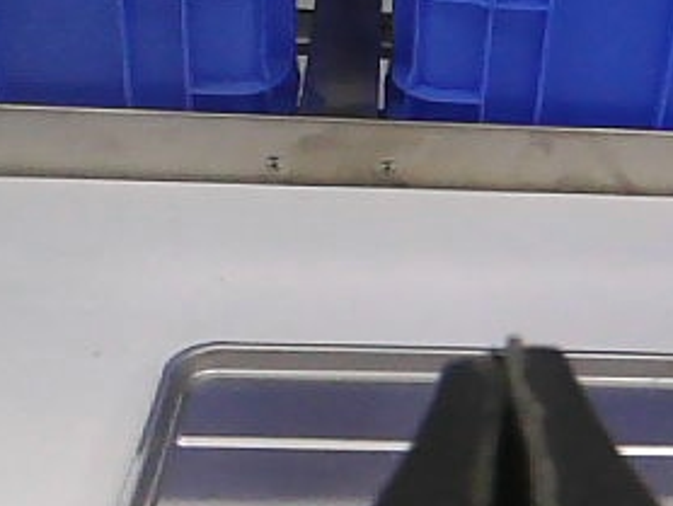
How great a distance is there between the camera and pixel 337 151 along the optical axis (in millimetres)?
605

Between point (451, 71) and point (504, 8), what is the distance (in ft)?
0.147

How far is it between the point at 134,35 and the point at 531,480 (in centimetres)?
51.9

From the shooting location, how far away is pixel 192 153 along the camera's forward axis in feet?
1.997

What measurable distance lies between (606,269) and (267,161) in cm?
18.1

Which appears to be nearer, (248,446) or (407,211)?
(248,446)

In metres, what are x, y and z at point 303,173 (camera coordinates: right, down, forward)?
(-0.017, -0.041, 0.613)

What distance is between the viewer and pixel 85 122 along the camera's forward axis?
601 mm

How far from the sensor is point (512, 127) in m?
0.594

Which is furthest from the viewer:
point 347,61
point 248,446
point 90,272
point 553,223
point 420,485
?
point 347,61

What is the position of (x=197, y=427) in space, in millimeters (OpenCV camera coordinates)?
(-48, 60, 439)

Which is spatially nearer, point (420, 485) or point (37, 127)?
point (420, 485)

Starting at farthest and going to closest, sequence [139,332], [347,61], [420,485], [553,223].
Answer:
[347,61], [553,223], [139,332], [420,485]

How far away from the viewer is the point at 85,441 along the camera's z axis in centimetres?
43.7

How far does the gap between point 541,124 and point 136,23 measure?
8.11 inches

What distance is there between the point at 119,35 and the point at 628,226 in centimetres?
26.3

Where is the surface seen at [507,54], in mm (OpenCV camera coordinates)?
(84, -98, 580)

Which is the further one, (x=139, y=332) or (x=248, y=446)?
(x=139, y=332)

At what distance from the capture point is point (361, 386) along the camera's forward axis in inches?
18.10

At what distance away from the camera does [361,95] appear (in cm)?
61.6

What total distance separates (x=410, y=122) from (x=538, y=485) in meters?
0.515

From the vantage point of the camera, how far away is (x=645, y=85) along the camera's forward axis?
23.12 inches

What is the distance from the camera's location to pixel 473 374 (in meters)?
0.109
